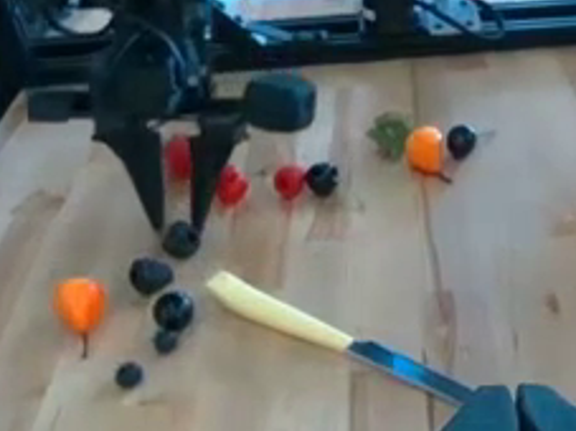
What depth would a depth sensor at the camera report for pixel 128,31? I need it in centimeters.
roughly 52.6 cm
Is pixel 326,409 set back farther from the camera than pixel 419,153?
no
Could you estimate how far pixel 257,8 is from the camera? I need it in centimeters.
roughly 89.8 cm
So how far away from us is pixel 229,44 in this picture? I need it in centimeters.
roughly 81.7 cm
